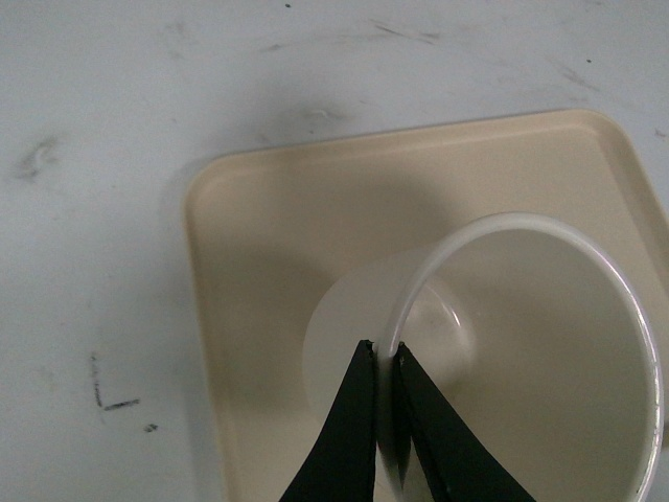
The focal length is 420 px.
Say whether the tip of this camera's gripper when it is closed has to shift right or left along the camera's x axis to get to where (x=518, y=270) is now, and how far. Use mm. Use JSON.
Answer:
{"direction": "right", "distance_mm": 53}

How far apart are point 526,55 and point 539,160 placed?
0.091m

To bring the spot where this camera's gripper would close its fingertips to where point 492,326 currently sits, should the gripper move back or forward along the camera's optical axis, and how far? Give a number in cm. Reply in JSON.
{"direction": "forward", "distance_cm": 7.3}

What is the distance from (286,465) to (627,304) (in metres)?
0.162

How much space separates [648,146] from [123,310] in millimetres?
361

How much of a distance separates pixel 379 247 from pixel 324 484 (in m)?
0.190

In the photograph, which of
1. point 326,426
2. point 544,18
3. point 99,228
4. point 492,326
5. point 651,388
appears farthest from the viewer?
point 544,18

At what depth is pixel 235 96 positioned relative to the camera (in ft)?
0.866

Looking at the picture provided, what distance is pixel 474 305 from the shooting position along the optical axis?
179 millimetres

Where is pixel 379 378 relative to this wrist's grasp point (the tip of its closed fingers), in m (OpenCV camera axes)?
(0.001, 0.005, -0.011)

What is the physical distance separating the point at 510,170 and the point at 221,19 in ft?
0.723

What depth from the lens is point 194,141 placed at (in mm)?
250

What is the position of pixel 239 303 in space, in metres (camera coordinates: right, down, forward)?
(-0.050, 0.025, 0.222)

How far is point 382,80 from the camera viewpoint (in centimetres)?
28.4

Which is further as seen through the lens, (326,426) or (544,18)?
(544,18)

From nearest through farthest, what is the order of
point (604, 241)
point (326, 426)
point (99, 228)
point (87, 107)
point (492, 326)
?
point (326, 426) → point (492, 326) → point (99, 228) → point (87, 107) → point (604, 241)

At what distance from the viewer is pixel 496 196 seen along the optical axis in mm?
267

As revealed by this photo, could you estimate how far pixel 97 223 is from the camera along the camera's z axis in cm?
22.6

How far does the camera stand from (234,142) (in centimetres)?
25.3

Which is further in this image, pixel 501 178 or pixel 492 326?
pixel 501 178

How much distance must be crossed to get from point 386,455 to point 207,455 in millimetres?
143

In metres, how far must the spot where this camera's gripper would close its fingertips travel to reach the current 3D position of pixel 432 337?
0.092

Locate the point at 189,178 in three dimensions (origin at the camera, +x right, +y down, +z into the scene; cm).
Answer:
(-8.4, -4.6, 24.2)

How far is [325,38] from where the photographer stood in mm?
289

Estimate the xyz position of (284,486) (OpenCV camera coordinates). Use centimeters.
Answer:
(-2.4, 11.0, 19.9)

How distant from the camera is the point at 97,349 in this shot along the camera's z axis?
8.14 inches
